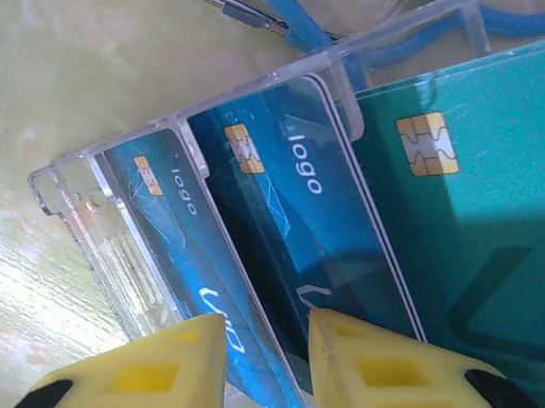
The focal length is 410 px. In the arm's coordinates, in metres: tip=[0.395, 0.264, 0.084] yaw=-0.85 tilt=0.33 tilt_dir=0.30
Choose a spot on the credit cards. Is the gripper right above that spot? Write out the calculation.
Credit cards: pixel (267, 199)
Going straight down, the gripper lands at: (264, 320)
Offset right in the picture ≈ 0.000 m
Offset up in the picture ≈ 0.030 m
Picture right, in the arm's axes = (cos(yaw), sin(yaw)) = (cos(-0.85), sin(-0.85)) = (0.660, -0.751)
Picture up, in the arm's axes = (-sin(yaw), cos(yaw)) = (0.751, 0.660)
Move = offset right · picture right + offset up · picture up = 0.000 · (0.660, -0.751) + 0.030 · (0.751, 0.660) = (0.023, 0.020) m
Goal = tip + move = (0.395, 0.264) + (0.023, 0.020) = (0.418, 0.284) m
Distance to move = √(0.023² + 0.020²) = 0.030 m
Lined up (within 0.02 m)? 0.030 ≥ 0.02, so no
